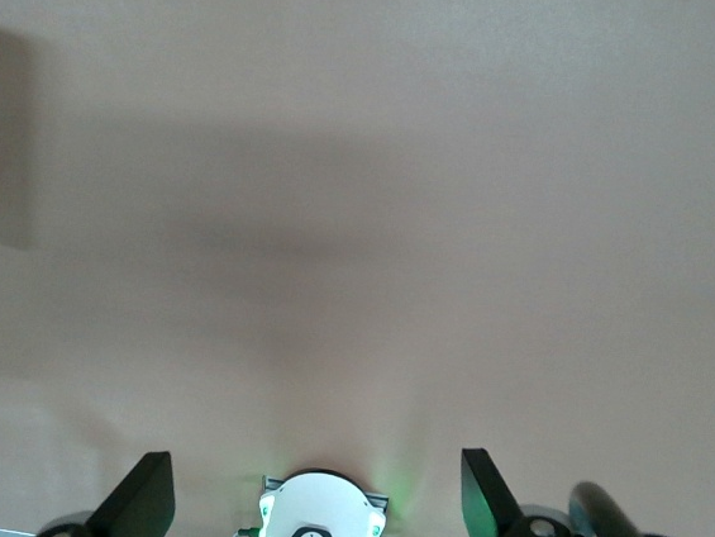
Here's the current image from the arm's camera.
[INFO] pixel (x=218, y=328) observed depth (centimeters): 63.3
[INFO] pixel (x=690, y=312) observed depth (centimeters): 55.8
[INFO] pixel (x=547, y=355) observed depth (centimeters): 59.7
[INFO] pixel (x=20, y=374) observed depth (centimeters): 69.9
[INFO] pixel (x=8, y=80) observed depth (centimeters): 54.3
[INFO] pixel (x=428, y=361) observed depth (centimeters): 61.8
